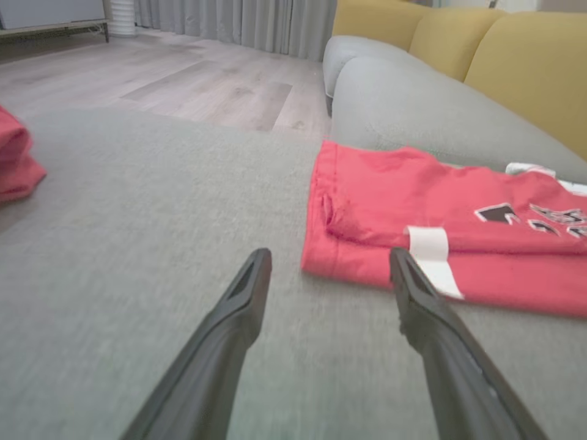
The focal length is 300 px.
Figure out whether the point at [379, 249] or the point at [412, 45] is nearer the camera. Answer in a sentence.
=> Of the point at [412, 45] and the point at [379, 249], the shallower in depth is the point at [379, 249].
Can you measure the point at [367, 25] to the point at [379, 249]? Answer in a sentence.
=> The point at [367, 25] and the point at [379, 249] are 276.5 cm apart.
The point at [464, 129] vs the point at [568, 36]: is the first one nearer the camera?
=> Yep
